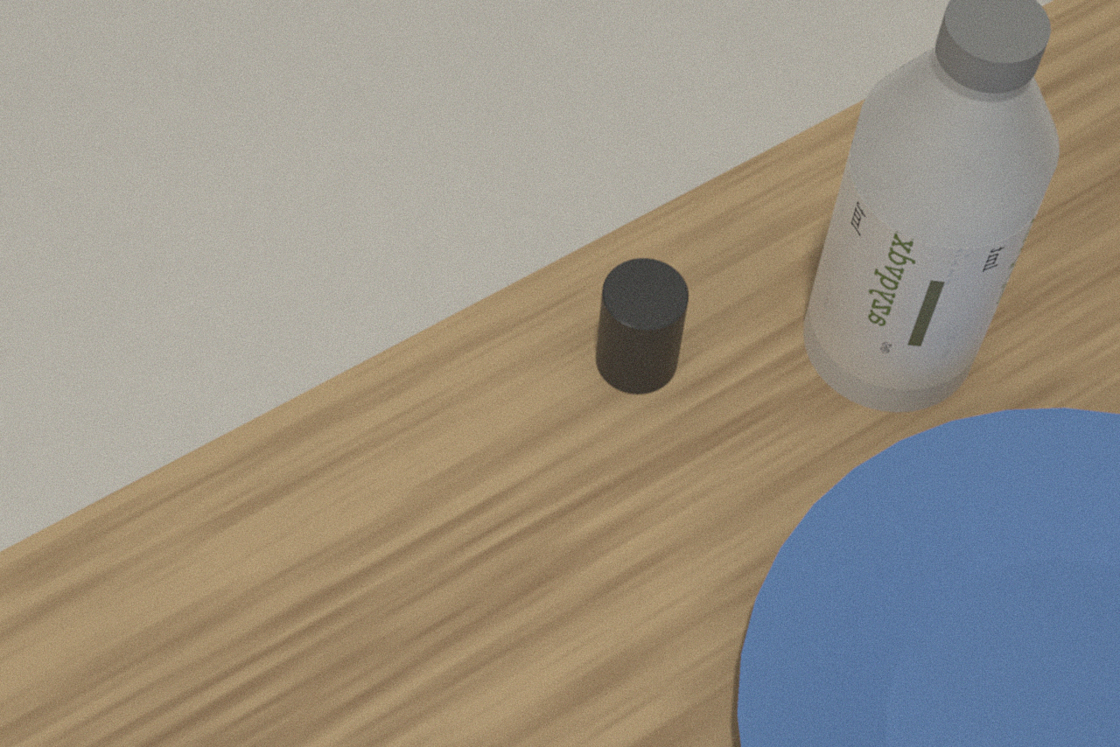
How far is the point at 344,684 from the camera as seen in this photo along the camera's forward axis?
59.1cm

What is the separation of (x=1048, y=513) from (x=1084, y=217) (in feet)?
0.441

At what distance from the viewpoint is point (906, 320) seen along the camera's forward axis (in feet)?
1.979

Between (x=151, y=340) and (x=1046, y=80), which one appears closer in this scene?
(x=151, y=340)

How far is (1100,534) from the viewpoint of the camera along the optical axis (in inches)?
24.44

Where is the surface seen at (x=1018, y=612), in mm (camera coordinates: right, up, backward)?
(149, -78, -608)

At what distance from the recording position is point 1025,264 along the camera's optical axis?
68.7 cm

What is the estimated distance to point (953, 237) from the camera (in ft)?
1.847

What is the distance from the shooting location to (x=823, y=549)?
602mm

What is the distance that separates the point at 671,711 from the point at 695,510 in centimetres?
7.2

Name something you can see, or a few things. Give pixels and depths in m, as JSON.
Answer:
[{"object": "bottle", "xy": [934, 210], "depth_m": 0.554}]

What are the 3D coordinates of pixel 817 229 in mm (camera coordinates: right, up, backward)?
(96, 53, -691)

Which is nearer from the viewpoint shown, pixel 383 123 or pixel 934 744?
pixel 934 744

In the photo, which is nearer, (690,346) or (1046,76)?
(690,346)

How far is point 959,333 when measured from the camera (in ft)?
2.009

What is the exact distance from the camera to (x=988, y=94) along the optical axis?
0.533m

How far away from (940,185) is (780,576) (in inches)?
5.29

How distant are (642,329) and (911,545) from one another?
0.113 m
